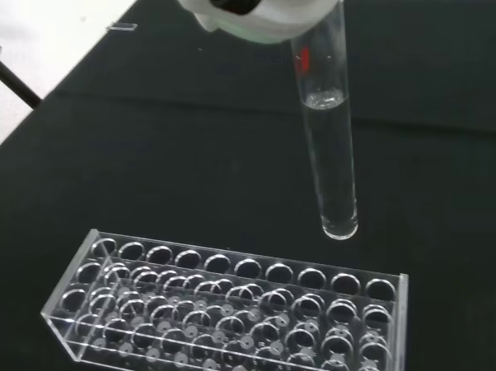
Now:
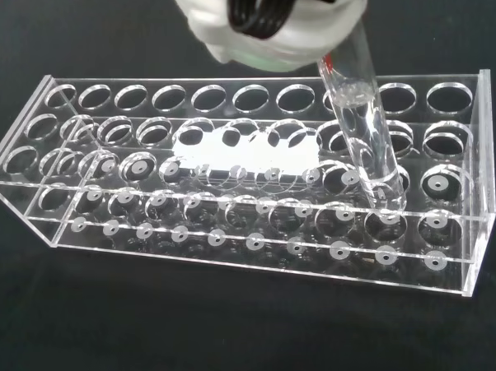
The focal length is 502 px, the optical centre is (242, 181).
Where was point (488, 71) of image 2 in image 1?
[406, 275]
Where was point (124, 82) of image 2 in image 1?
[153, 243]
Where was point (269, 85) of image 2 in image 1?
[260, 260]
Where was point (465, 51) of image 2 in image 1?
[396, 231]
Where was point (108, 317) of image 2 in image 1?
out of view
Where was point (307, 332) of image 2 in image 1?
out of view
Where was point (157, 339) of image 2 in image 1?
out of view
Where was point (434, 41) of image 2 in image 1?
[375, 219]
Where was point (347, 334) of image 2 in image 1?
out of view
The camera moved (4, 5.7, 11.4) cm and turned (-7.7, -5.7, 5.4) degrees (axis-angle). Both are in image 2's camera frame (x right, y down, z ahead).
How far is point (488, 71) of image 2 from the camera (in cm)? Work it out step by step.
Match in image 1: (406, 275)
Lens distortion: small
Corrected for the turn = (406, 275) rotated by (7.7, 5.7, -5.4) degrees = (466, 190)
Parallax in y = 190 - 71 = 119 px
Pixels from centre = 190 - 181 = 9 px
Depth = (focal length * move down - pixels from centre * move ahead) / parallax = (502 * 5.7 - 9 * 11.4) / 119 = (2861.4 - 102.6) / 119 = 2758.8 / 119 = 23.2 cm
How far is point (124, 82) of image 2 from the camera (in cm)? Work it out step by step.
Match in image 1: (153, 243)
Lens distortion: small
Corrected for the turn = (153, 243) rotated by (7.7, 5.7, -5.4) degrees = (207, 181)
Parallax in y = 181 - 82 = 99 px
Pixels from centre = 181 - 181 = 0 px
Depth = (focal length * move down - pixels from centre * move ahead) / parallax = (502 * 5.7 - 0 * 11.4) / 99 = (2861.4 - 0) / 99 = 2861.4 / 99 = 28.9 cm
